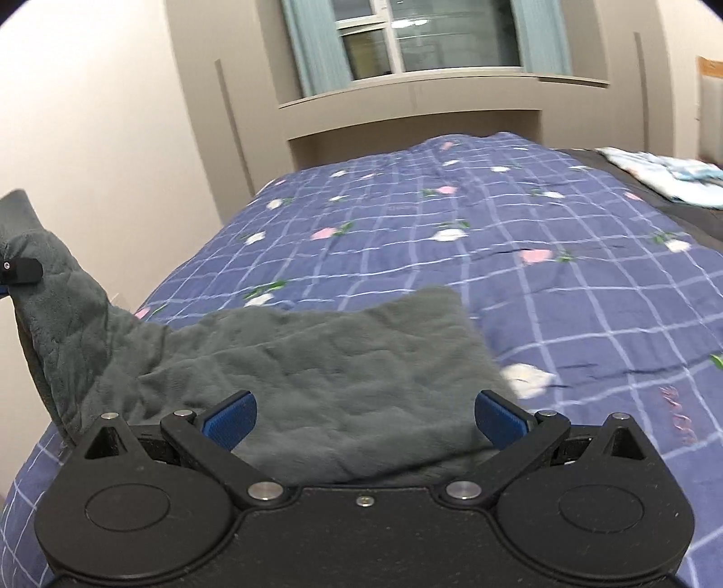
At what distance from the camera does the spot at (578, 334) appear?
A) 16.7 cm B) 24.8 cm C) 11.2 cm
B) 24.8 cm
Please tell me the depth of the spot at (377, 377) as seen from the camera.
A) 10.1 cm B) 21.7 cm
B) 21.7 cm
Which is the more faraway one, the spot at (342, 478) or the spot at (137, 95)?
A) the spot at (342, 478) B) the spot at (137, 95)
B) the spot at (137, 95)
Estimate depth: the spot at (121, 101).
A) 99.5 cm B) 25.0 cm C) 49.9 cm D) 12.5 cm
A) 99.5 cm
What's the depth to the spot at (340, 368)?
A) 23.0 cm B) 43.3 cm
A) 23.0 cm
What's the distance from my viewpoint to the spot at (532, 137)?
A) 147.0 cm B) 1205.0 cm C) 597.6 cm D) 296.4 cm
A) 147.0 cm
